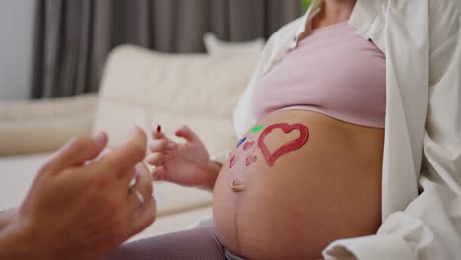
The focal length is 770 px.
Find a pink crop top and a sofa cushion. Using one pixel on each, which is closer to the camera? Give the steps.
Pink crop top: at (328, 79), depth ≈ 152.6 cm
Sofa cushion: at (172, 102), depth ≈ 282.9 cm
Compare the depths: 152.6 < 282.9
Answer: pink crop top
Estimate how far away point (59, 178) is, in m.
1.138
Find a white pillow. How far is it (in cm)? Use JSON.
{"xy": [231, 46], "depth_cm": 347.4}
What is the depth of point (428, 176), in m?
1.464
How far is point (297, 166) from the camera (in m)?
1.423
